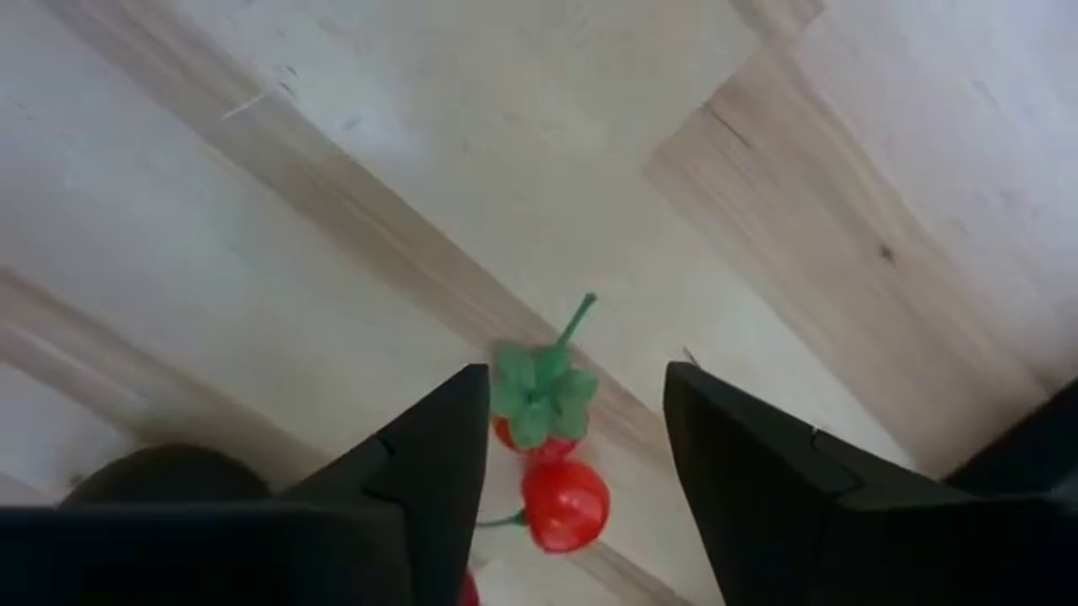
Does the small red round fruit located at 566,494 surpass 50 mm in width? (yes/no)
No
what depth is the small red round fruit located at 566,494 at
Report lengths in mm. Tell me briefly.
It's 151 mm away.
